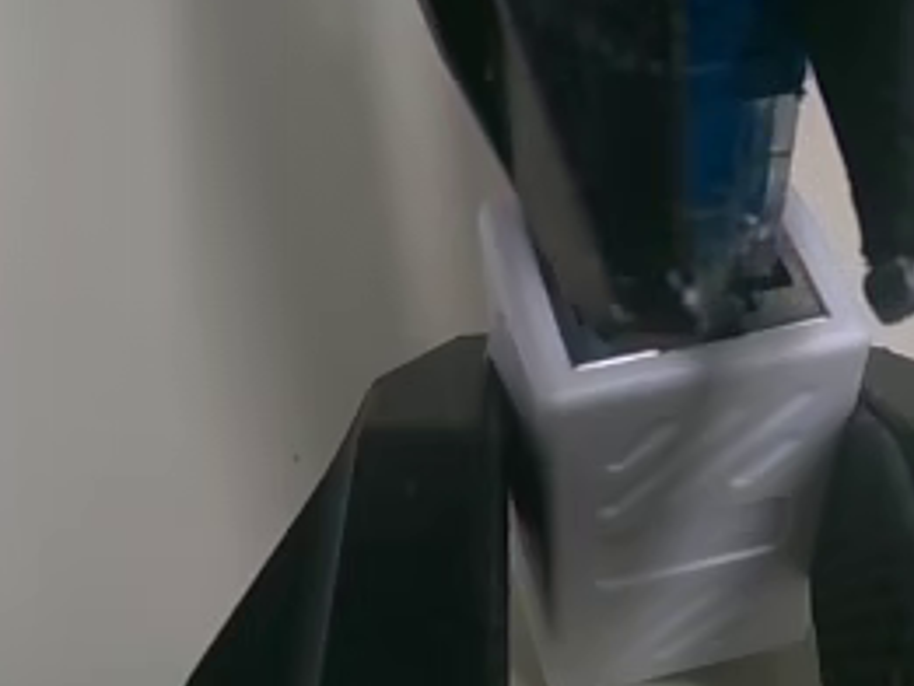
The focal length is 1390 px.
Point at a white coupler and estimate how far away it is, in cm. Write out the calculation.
Pixel: (677, 477)
Opposite edges: (523, 450), (837, 428)
Size in pixels = sqrt((837 - 523)**2 + (450 - 428)**2) = 315 px
Real size ~ 1.9 cm
Depth = focal length * real size / size in pixels = 1390 * 1.9 / 315 = 8.4 cm
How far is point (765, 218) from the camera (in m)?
0.079
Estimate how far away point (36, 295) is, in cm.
11.8
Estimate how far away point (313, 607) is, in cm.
6.8
